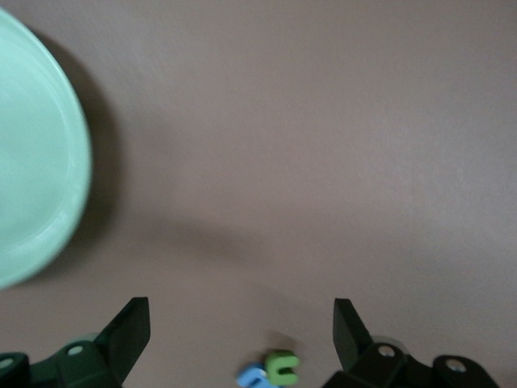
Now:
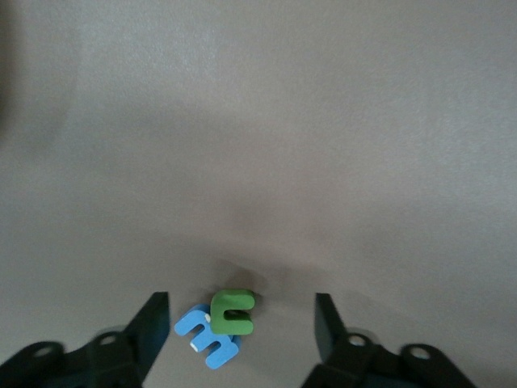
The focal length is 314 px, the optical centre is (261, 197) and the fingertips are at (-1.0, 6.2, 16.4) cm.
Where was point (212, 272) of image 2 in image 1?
[265, 339]
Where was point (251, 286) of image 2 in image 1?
[294, 348]
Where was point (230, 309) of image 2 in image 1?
[281, 367]
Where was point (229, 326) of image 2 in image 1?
[280, 378]
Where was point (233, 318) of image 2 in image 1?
[284, 373]
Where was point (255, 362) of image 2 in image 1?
out of view
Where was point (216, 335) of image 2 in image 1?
[269, 386]
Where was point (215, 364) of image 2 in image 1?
out of view
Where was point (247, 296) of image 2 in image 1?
[292, 356]
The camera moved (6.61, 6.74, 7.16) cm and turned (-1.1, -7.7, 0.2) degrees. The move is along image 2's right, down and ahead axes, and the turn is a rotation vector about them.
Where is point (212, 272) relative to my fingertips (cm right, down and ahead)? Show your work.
Same point in image 1: (265, 339)
Lens distortion: small
Without the rotation = (265, 339) rotated by (1.1, 7.7, -0.2) degrees = (308, 333)
Shift in x = 308 - 212 = 96 px
Pixels from centre = 308 - 261 = 47 px
Depth = (focal length * move right - pixels from centre * move ahead) / shift = (314 * 6.61 - 47 * 7.16) / 96 = (2075.54 - 336.52) / 96 = 1739.02 / 96 = 18.1 cm
Right of the camera = (x - centre x) * depth / focal length = (212 - 261) * 18.1 / 314 = -2.8 cm
Down from the camera = (y - centre y) * depth / focal length = (272 - 197) * 18.1 / 314 = 4.3 cm
From the fingertips = (right, down, depth) - fingertips = (-2.8, 4.3, 18.1) - (-1.0, 6.2, 16.4) = (-1.8, -1.9, 1.7) cm
Between the fingers? no
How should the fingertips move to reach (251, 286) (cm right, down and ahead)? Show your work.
Same point in image 1: (294, 348)
Lens distortion: small
Without the rotation = (294, 348) rotated by (1.1, 7.7, -0.2) degrees = (338, 344)
Shift in x = 338 - 251 = 87 px
Pixels from centre = 338 - 261 = 77 px
Depth = (focal length * move right - pixels from centre * move ahead) / shift = (314 * 6.61 - 77 * 7.16) / 87 = (2075.54 - 551.32) / 87 = 1524.22 / 87 = 17.5 cm
Right of the camera = (x - centre x) * depth / focal length = (251 - 261) * 17.5 / 314 = -0.6 cm
Down from the camera = (y - centre y) * depth / focal length = (286 - 197) * 17.5 / 314 = 5.0 cm
From the fingertips = (right, down, depth) - fingertips = (-0.6, 5.0, 17.5) - (-1.0, 6.2, 16.4) = (0.4, -1.2, 1.1) cm
Between the fingers? maybe
